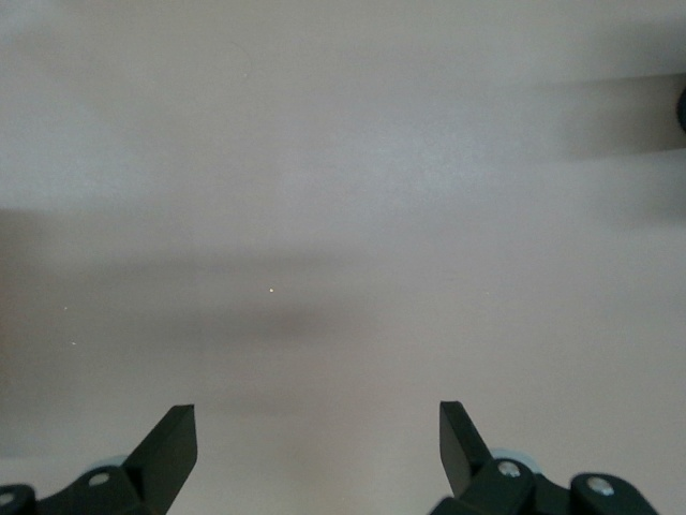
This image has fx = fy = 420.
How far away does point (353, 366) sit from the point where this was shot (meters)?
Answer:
It's about 0.609 m away.
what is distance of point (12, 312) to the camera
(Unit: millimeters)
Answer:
About 615 mm from the camera.
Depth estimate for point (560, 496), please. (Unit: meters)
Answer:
It's 0.101 m away.
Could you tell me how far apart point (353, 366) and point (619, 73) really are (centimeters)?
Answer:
Looks like 53.4 cm.
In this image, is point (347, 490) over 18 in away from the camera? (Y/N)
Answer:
Y.
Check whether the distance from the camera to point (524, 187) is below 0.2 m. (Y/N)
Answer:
N.
